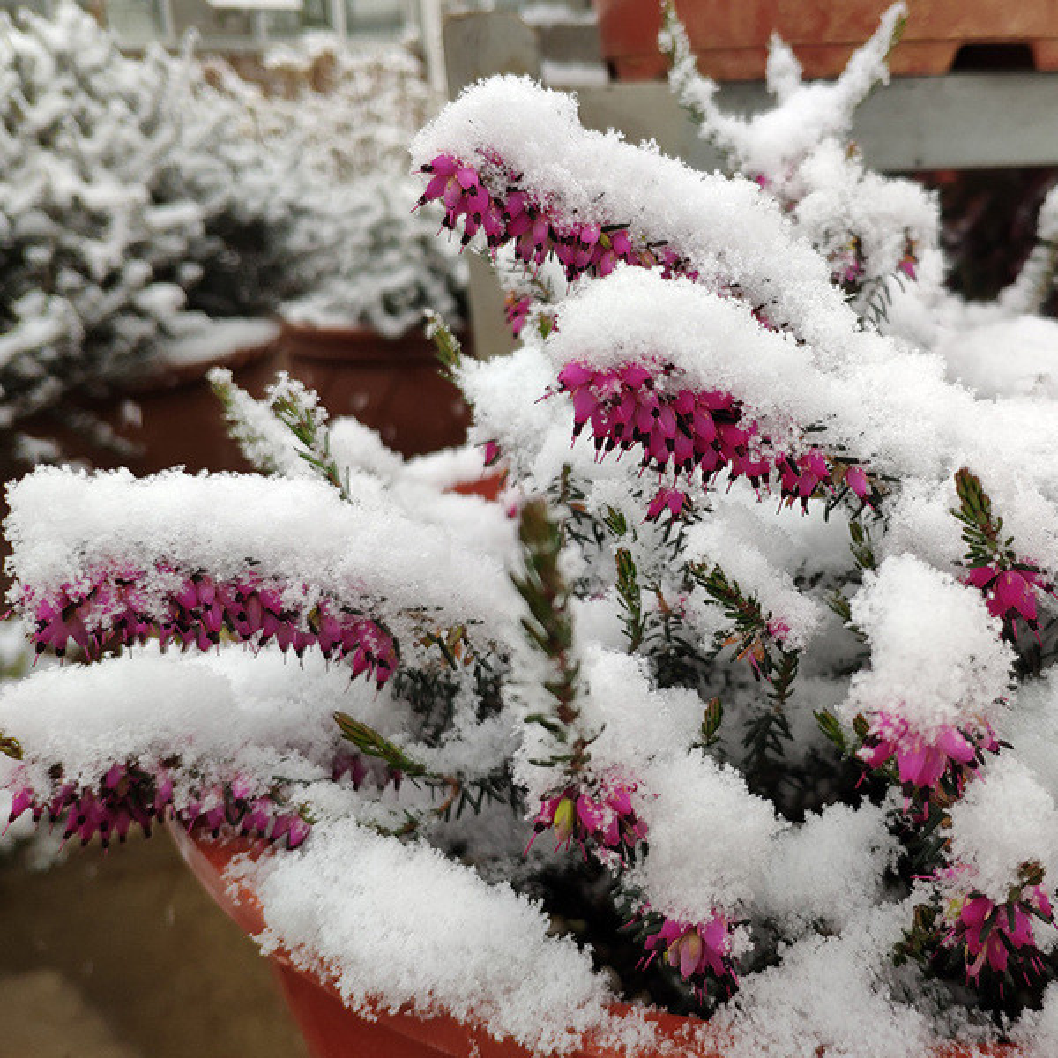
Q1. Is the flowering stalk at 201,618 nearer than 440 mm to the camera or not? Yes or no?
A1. Yes.

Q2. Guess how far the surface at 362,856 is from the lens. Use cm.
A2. 29.1 cm, roughly.

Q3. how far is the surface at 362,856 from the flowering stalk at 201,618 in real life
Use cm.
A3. Straight line: 6.6 cm.

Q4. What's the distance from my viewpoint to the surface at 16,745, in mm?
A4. Estimated at 279 mm.

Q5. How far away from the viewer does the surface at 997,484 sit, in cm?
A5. About 26.2 cm from the camera.

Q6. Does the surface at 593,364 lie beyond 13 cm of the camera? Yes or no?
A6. Yes.

